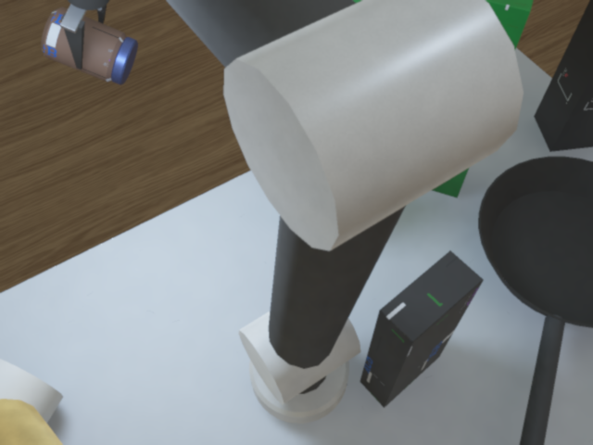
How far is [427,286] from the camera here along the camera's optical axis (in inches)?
20.54

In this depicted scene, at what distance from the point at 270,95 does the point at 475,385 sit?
1.834 ft

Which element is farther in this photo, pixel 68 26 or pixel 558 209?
pixel 558 209

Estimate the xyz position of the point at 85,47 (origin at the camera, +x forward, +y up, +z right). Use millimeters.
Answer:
(788, 227, -274)

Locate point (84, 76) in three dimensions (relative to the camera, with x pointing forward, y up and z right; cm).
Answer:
(203.9, 49.1, -71.3)

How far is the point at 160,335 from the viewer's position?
2.332 ft

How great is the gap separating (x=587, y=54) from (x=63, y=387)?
0.727 meters

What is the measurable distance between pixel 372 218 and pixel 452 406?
1.639ft

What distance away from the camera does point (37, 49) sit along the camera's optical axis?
6.917 ft

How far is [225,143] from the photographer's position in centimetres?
188.3

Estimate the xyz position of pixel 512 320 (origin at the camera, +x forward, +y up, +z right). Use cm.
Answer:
(71.8, -11.6, 25.7)

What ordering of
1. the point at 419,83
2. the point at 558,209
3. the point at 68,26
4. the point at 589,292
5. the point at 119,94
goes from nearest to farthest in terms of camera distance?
1. the point at 419,83
2. the point at 68,26
3. the point at 589,292
4. the point at 558,209
5. the point at 119,94

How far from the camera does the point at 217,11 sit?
0.933 feet

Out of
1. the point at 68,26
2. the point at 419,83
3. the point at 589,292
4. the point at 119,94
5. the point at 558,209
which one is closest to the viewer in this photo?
the point at 419,83

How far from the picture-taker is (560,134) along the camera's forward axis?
820mm

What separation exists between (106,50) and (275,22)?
1.987 ft

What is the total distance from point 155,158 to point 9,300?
1160mm

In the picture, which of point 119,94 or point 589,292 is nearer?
point 589,292

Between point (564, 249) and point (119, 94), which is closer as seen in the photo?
point (564, 249)

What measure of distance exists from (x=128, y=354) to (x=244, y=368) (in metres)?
0.135

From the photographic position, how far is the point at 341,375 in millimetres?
648

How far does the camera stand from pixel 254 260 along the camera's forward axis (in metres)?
0.762

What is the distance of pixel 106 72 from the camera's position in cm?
80.6
